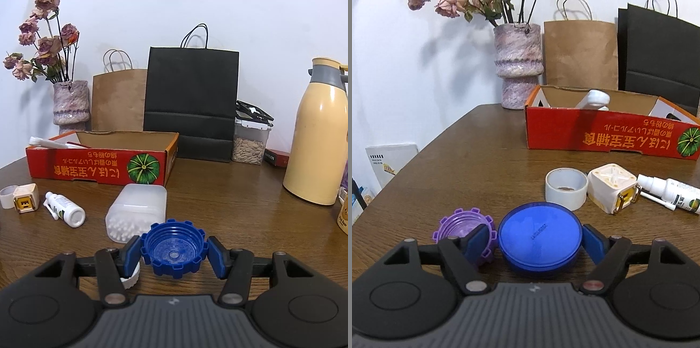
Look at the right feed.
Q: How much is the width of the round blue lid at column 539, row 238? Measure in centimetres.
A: Roughly 6.0 cm
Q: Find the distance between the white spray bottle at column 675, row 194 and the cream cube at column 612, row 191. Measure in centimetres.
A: Roughly 8.4 cm
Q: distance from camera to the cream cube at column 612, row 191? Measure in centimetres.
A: Roughly 17.8 cm
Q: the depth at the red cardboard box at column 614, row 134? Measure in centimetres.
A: Roughly 28.1 cm
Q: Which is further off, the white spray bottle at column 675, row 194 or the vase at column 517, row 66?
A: The vase
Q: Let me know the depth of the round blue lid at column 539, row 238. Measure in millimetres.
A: Roughly 136 mm
